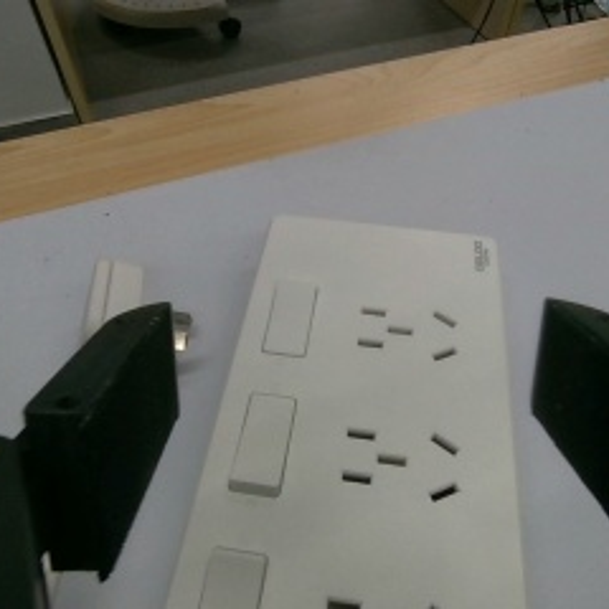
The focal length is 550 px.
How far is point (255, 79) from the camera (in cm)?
141.9
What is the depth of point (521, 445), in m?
0.18
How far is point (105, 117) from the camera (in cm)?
132.6
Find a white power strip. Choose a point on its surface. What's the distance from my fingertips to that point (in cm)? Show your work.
Where the fingertips would meet: pixel (346, 341), depth ≈ 11.4 cm
White power strip: pixel (356, 513), depth ≈ 14.2 cm
Forward = object depth - fingertip depth = 14.2 - 11.4 = 2.8 cm
Right of the fingertips ≈ 0.5 cm
Down from the fingertips ≈ 4.6 cm
Distance = sqrt(forward^2 + right^2 + down^2) = sqrt(2.8^2 + 0.5^2 + 4.6^2) = 5.4 cm
